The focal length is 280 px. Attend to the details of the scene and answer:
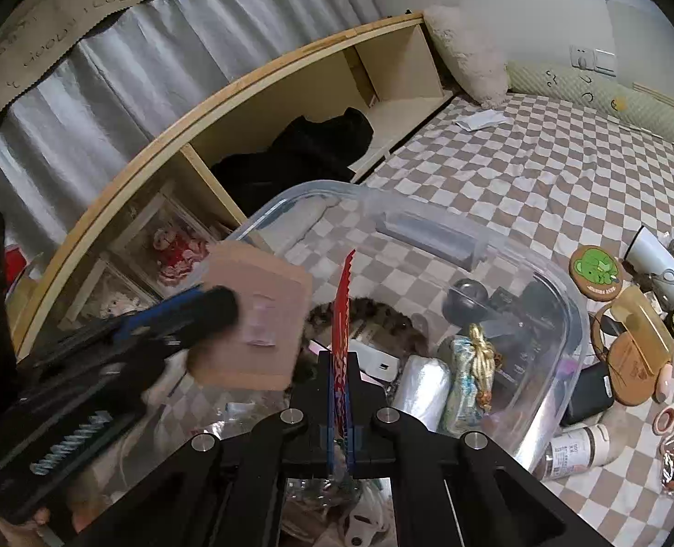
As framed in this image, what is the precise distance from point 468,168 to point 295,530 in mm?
621

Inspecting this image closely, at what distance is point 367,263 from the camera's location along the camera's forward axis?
43.4 cm

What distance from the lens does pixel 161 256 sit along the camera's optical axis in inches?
19.09

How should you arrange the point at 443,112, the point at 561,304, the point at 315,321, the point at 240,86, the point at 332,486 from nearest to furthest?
the point at 561,304, the point at 332,486, the point at 315,321, the point at 240,86, the point at 443,112

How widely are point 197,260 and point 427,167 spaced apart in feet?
1.59

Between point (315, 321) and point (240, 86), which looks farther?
point (240, 86)

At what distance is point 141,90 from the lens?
16.97 inches

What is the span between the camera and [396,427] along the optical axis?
0.233ft

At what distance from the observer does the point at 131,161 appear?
0.912 ft

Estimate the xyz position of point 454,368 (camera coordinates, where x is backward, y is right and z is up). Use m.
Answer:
(-0.197, 0.091, -0.073)

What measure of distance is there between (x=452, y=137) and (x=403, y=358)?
54.9 centimetres

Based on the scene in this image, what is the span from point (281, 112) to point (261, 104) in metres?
0.06

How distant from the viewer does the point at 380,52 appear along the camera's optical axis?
66.9 centimetres

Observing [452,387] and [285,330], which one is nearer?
[285,330]

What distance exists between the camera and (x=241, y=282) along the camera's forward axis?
5.16 inches

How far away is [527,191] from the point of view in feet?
1.35

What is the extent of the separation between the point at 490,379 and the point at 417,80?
2.780ft

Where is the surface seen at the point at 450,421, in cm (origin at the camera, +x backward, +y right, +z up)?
(-18.3, 8.7, -11.2)

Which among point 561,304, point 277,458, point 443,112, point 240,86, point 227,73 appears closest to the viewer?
point 277,458

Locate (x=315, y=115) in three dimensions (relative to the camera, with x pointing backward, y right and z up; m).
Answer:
(-0.726, -0.062, 0.455)

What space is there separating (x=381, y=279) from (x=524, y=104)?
0.72m

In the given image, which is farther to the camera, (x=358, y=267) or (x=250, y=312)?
(x=358, y=267)

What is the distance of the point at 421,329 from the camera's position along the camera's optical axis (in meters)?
0.28
